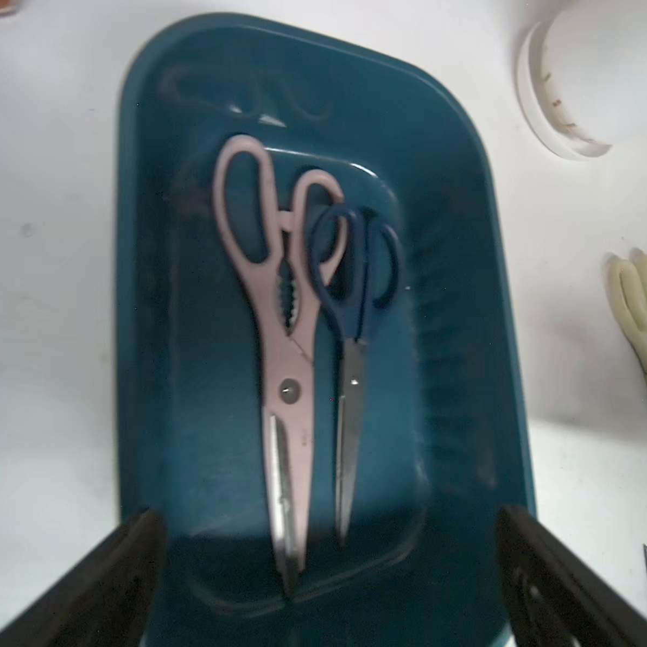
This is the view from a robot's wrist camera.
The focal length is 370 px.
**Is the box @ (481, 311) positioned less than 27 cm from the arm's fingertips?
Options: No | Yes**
Yes

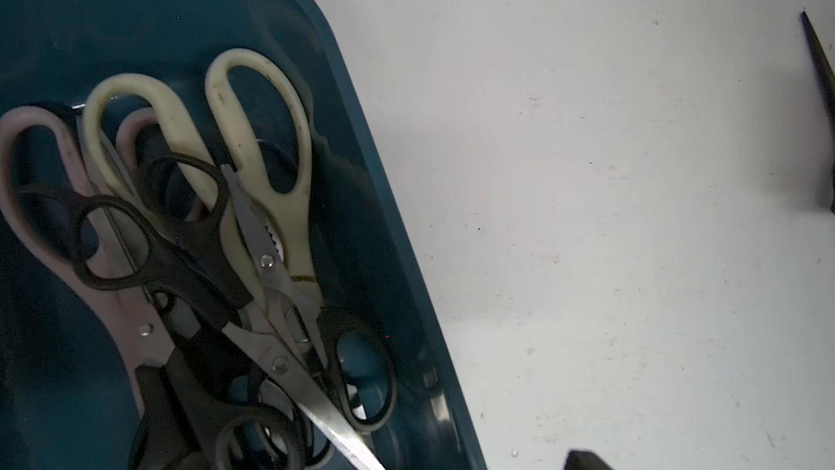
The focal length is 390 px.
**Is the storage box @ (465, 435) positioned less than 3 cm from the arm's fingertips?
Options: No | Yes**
No

